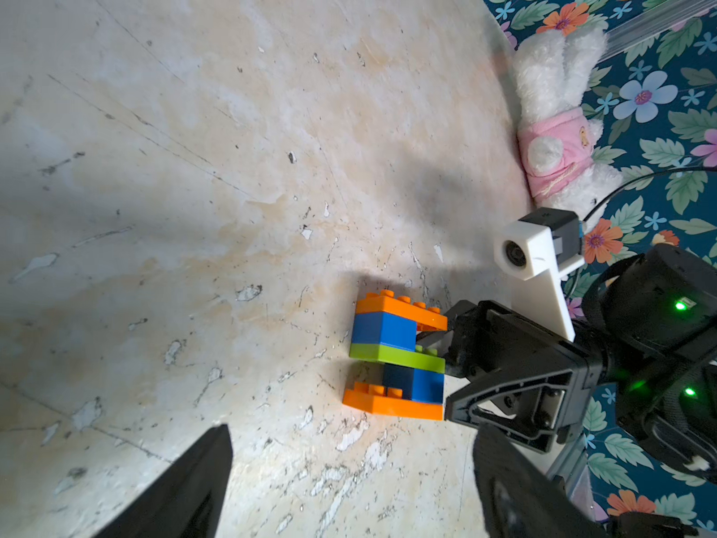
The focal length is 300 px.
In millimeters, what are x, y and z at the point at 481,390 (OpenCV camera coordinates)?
(74, 69, 182)

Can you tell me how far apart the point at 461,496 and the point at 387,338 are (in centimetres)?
20.5

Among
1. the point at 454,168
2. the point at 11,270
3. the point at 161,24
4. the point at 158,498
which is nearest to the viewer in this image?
the point at 158,498

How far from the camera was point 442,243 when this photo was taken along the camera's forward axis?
317 mm

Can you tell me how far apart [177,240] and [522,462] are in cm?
15.5

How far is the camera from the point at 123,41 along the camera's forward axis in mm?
136

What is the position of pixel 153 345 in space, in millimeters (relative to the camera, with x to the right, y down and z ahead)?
(-90, 31, 131)

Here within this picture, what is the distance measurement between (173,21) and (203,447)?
186mm

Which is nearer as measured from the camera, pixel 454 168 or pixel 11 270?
pixel 11 270

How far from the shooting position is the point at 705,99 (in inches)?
21.39

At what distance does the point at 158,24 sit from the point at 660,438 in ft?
1.249

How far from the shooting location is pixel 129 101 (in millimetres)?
136

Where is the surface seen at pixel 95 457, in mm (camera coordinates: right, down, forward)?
(-101, 68, 114)

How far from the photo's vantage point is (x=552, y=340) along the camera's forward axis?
0.202 meters

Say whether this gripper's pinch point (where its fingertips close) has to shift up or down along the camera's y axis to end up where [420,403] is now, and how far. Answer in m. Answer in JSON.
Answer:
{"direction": "down", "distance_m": 0.033}

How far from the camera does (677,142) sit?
22.34 inches

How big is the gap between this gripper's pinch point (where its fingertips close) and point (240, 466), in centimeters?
9.1

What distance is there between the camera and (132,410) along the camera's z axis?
0.123 meters

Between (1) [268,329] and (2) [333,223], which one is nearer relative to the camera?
(1) [268,329]

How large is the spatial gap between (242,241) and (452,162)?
278 mm

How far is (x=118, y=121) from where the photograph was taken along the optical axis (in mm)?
132

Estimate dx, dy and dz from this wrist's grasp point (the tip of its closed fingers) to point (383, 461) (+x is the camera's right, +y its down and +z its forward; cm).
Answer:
(1.9, 8.2, 12.6)

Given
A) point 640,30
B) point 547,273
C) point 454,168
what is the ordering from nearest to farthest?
point 547,273 < point 454,168 < point 640,30

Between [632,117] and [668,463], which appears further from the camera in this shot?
[632,117]

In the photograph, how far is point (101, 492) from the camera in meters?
0.114

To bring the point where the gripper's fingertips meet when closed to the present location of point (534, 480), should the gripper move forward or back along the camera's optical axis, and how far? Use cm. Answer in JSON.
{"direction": "back", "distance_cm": 2.4}
